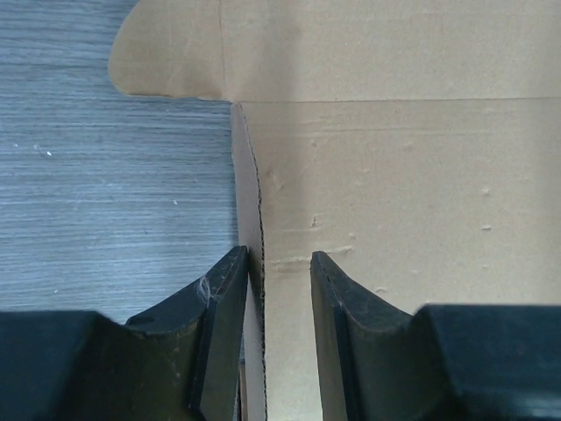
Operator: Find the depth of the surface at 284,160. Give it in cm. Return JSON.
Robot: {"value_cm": 18.8}
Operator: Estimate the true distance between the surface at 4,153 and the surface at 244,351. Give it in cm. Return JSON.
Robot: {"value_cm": 16.0}
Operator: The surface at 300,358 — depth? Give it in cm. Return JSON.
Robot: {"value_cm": 24.0}
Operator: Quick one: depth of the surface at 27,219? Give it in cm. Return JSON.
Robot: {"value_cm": 18.3}
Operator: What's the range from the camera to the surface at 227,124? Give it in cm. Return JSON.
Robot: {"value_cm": 18.0}
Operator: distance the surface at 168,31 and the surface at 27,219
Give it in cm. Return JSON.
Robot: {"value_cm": 12.4}
